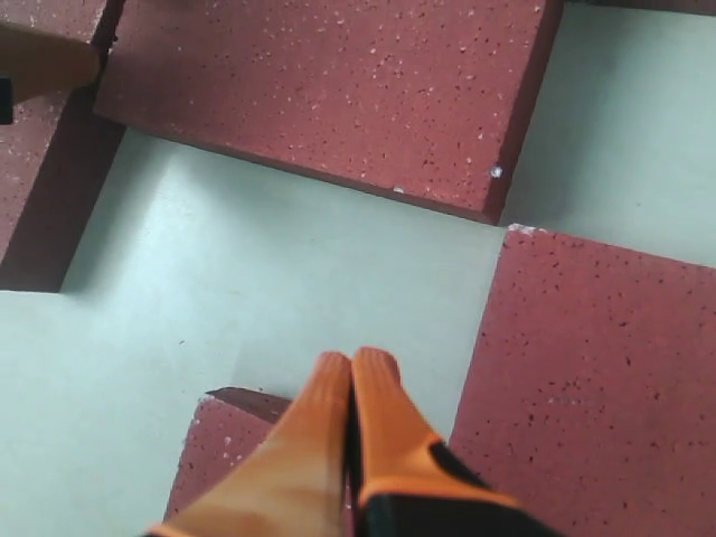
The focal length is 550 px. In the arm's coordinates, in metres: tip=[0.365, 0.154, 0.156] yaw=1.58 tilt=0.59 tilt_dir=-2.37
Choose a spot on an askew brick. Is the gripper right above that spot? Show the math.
Askew brick: at (587, 414)
Where the gripper would land: (470, 340)
Offset right in the image: about 0.045 m
Offset up in the image: about -0.024 m
Image right, in the arm's axes = (cos(yaw), sin(yaw)) = (cos(1.58), sin(1.58)) = (-0.009, 1.000)
Image up, in the arm's axes = (-sin(yaw), cos(yaw)) = (-1.000, -0.009)
Move = offset right * image right + offset up * image up = 0.045 * (-0.009, 1.000) + (-0.024) * (-1.000, -0.009) = (0.024, 0.045) m
New position = tip + move = (0.365, 0.154) + (0.024, 0.045) = (0.389, 0.199) m
Distance to move = sqrt(0.024^2 + 0.045^2) = 0.051 m
Lined up (within 0.02 m)? 0.051 >= 0.02, so no
